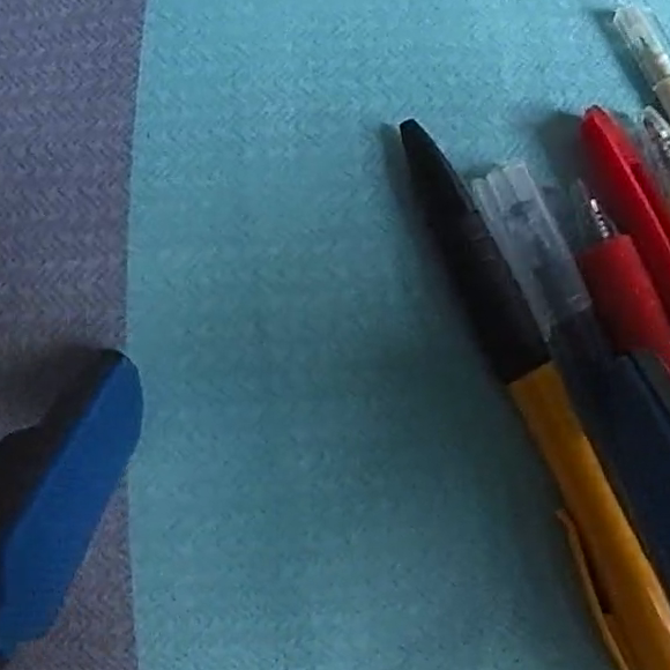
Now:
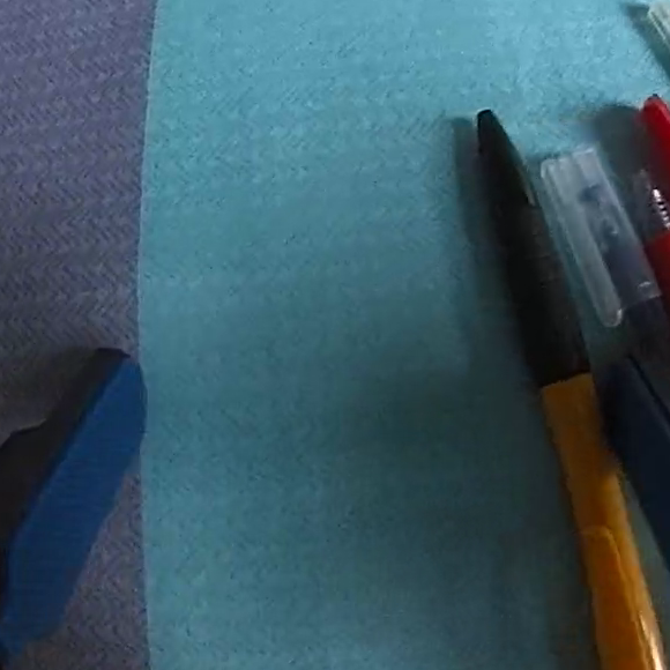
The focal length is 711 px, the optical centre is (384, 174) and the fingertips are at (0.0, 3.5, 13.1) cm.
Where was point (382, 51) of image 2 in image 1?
[372, 36]
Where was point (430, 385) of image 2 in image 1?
[414, 367]
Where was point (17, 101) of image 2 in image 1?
[6, 63]
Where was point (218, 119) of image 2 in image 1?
[210, 93]
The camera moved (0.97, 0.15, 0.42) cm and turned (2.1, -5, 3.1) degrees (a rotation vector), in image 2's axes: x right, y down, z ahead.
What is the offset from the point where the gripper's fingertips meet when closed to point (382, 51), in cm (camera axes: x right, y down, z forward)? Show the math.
In image 1: (372, 36)
Lens distortion: small
Corrected for the turn = (372, 36) rotated by (-2.1, 5, -3.1) degrees = (427, 62)
Disparity in x = 427 - 382 = 45 px
Pixels from centre = 427 - 384 = 43 px
Depth = (focal length · move right - pixels from centre · move ahead) / disparity = (711 · 0.97 - 43 · 0.42) / 45 = (689.67 - 18.06) / 45 = 671.61 / 45 = 14.9 cm
Right of the camera = (x - centre x) · depth / focal length = (382 - 384) · 14.9 / 711 = 0.0 cm
Down from the camera = (y - centre y) · depth / focal length = (51 - 174) · 14.9 / 711 = -2.6 cm
From the fingertips = (right, down, depth) - fingertips = (0.0, -2.6, 14.9) - (0.0, 3.5, 13.1) = (0.0, -6.1, 1.8) cm
Is that point where the fingertips would close? no
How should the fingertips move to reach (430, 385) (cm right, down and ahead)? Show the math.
In image 1: (414, 367)
Lens distortion: small
Corrected for the turn = (414, 367) rotated by (-2.1, 5, -3.1) degrees = (489, 393)
Disparity in x = 489 - 430 = 59 px
Pixels from centre = 489 - 384 = 105 px
Depth = (focal length · move right - pixels from centre · move ahead) / disparity = (711 · 0.97 - 105 · 0.42) / 59 = (689.67 - 44.1) / 59 = 645.57 / 59 = 10.9 cm
Right of the camera = (x - centre x) · depth / focal length = (430 - 384) · 10.9 / 711 = 0.7 cm
Down from the camera = (y - centre y) · depth / focal length = (385 - 174) · 10.9 / 711 = 3.2 cm
From the fingertips = (right, down, depth) - fingertips = (0.7, 3.2, 10.9) - (0.0, 3.5, 13.1) = (0.7, -0.3, -2.2) cm
Is that point where the fingertips would close? yes
